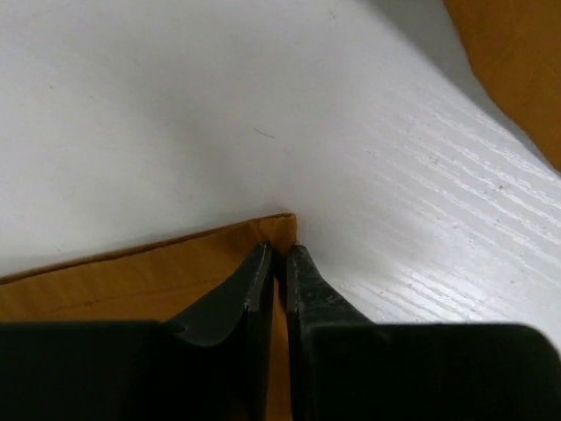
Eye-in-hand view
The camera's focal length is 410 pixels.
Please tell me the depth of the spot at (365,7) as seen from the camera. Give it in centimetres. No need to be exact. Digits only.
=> 12
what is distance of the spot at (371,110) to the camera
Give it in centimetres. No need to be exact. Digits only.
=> 13
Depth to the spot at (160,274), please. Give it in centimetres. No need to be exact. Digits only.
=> 17
